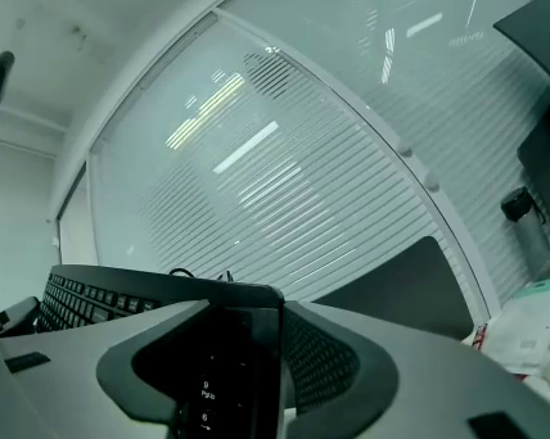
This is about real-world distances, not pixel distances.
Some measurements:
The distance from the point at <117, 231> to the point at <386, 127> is 105.4 cm.
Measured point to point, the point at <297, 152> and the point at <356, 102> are 19.5 cm apart.
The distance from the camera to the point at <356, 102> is 42.0 cm.
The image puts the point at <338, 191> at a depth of 43.6 cm.
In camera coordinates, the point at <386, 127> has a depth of 39.3 cm.
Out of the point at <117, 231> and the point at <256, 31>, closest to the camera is the point at <256, 31>.
